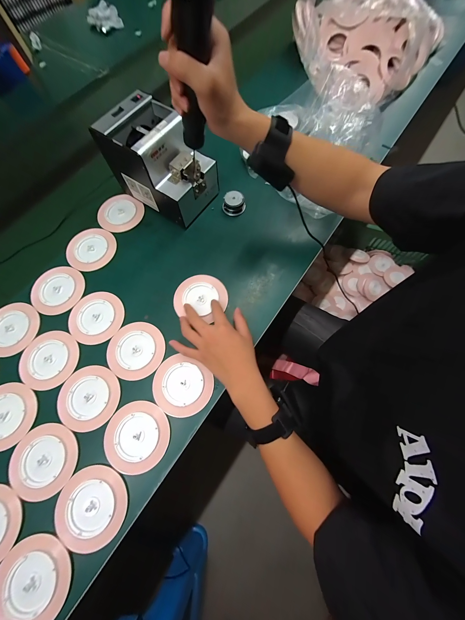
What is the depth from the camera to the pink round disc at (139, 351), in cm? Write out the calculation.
Edges: (106, 352), (165, 352)
Actual span across the line of sight ≈ 10.4 cm
Span in the image = 165 − 106 = 59 px
Focal length ≈ 230 px
Distance = focal length × actual span ÷ span in the image = 230 × 10.4 ÷ 59 = 40.5 cm
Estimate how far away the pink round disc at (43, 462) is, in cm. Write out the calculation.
Edges: (42, 424), (42, 501)
Actual span across the line of sight ≈ 11.8 cm
Span in the image = 501 − 424 = 77 px
Distance = focal length × actual span ÷ span in the image = 230 × 11.8 ÷ 77 = 35.2 cm
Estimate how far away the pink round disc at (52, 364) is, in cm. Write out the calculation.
Edges: (19, 360), (78, 360)
Actual span across the line of sight ≈ 10.4 cm
Span in the image = 78 − 19 = 59 px
Distance = focal length × actual span ÷ span in the image = 230 × 10.4 ÷ 59 = 40.5 cm
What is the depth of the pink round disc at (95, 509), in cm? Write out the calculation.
Edges: (91, 465), (91, 553)
Actual span across the line of sight ≈ 12.7 cm
Span in the image = 553 − 465 = 88 px
Distance = focal length × actual span ÷ span in the image = 230 × 12.7 ÷ 88 = 33.2 cm
